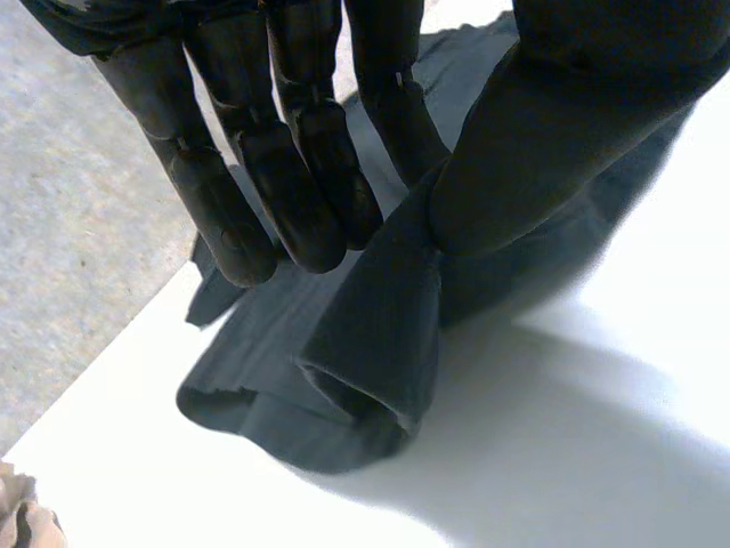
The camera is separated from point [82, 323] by 61.3 centimeters.
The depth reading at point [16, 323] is 57.5 centimeters.
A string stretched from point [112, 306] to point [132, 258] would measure 7.3 centimeters.
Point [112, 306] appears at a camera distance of 62.8 centimeters.
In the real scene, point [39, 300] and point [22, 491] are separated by 27.9 centimeters, point to point.
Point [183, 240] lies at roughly 66.3 centimeters from the camera.
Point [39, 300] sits 58.4 centimeters from the camera.
